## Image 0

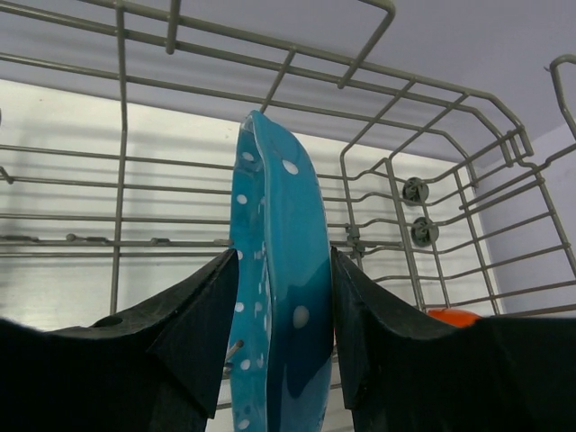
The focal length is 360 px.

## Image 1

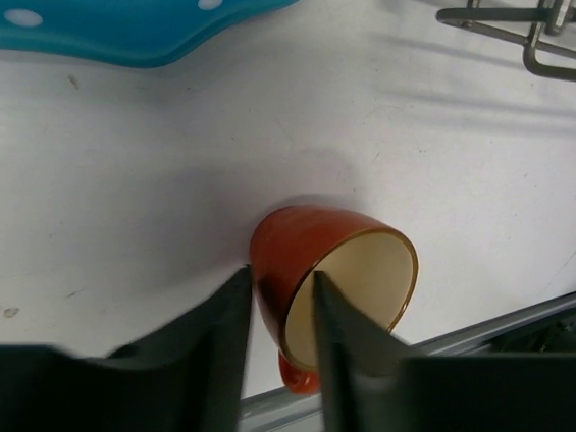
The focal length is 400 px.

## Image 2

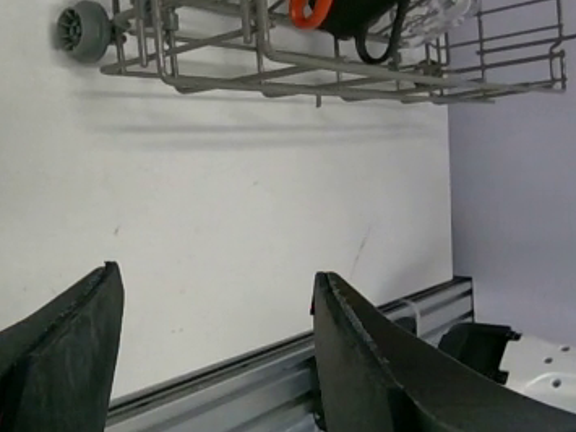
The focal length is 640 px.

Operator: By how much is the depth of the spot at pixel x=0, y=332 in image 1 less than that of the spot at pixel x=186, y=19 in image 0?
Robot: 6.8 cm
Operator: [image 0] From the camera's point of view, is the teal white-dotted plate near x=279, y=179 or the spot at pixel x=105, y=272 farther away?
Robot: the spot at pixel x=105, y=272
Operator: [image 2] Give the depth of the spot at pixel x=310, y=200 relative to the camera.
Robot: about 59.2 cm
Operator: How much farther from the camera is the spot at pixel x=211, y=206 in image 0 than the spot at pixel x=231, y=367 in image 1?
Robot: 24.9 cm
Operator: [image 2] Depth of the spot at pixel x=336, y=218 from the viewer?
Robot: about 62.8 cm
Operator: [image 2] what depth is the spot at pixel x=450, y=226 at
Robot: about 85.5 cm
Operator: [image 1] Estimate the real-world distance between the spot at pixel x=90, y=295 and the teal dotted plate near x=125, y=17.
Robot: about 10.1 cm
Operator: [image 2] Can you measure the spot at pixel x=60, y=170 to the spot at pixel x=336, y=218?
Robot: about 31.3 cm
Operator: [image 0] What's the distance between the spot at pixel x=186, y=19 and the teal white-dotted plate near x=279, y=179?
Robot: about 14.0 cm
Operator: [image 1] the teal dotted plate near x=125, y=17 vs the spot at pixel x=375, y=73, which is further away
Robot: the spot at pixel x=375, y=73
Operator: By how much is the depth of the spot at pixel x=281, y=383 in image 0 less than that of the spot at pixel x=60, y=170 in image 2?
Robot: 26.0 cm
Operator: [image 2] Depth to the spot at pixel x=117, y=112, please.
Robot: about 41.2 cm
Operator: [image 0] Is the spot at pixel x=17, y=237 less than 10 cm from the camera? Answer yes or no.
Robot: no
